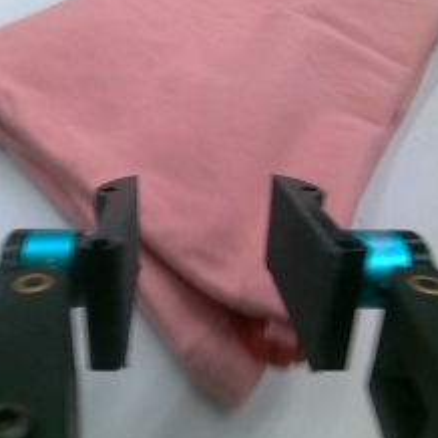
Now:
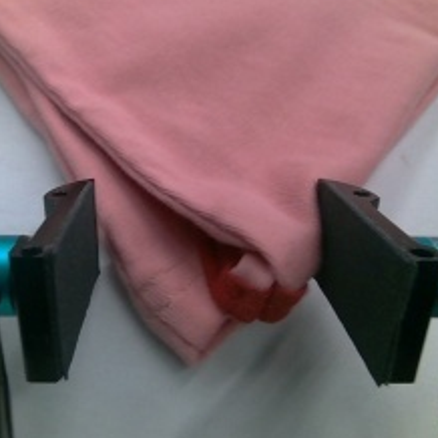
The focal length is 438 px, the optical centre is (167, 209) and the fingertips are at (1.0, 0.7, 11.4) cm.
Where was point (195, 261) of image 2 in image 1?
[226, 323]
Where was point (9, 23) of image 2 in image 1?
[38, 130]
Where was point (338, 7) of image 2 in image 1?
[300, 104]
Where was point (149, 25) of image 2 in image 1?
[160, 131]
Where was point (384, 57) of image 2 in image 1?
[338, 144]
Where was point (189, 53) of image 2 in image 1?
[198, 147]
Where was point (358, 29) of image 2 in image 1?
[315, 122]
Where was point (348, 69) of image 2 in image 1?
[314, 154]
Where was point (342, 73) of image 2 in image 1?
[310, 157]
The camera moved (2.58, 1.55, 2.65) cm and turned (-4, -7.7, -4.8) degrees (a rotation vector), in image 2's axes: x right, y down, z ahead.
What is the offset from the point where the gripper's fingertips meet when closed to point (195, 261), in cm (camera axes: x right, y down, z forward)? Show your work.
In image 1: (226, 323)
Lens distortion: small
With the camera's turn undone = (226, 323) rotated by (4, 7.7, 4.8) degrees = (277, 300)
Parallax in x = 277 - 195 = 82 px
Pixels from centre = 277 - 167 = 110 px
Depth = (focal length * move right - pixels from centre * move ahead) / parallax = (438 * 2.58 - 110 * 2.65) / 82 = (1130.04 - 291.5) / 82 = 838.54 / 82 = 10.2 cm
Right of the camera = (x - centre x) * depth / focal length = (195 - 167) * 10.2 / 438 = 0.7 cm
Down from the camera = (y - centre y) * depth / focal length = (261 - 209) * 10.2 / 438 = 1.2 cm
From the fingertips = (right, down, depth) - fingertips = (0.7, 1.2, 10.2) - (1.0, 0.7, 11.4) = (-0.3, 0.5, -1.2) cm
If I closed now, would that point be between the fingertips? yes
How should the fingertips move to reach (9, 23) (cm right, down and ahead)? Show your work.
In image 1: (38, 130)
Lens distortion: small
With the camera's turn undone = (38, 130) rotated by (4, 7.7, 4.8) degrees = (106, 93)
Parallax in x = 106 - 9 = 97 px
Pixels from centre = 106 - 167 = -61 px
Depth = (focal length * move right - pixels from centre * move ahead) / parallax = (438 * 2.58 - (-61) * 2.65) / 97 = (1130.04 - (-161.65)) / 97 = 1291.69 / 97 = 13.3 cm
Right of the camera = (x - centre x) * depth / focal length = (9 - 167) * 13.3 / 438 = -4.8 cm
Down from the camera = (y - centre y) * depth / focal length = (23 - 209) * 13.3 / 438 = -5.6 cm
From the fingertips = (right, down, depth) - fingertips = (-4.8, -5.6, 13.3) - (1.0, 0.7, 11.4) = (-5.8, -6.3, 1.9) cm
If I closed now, would that point be between the fingertips? no
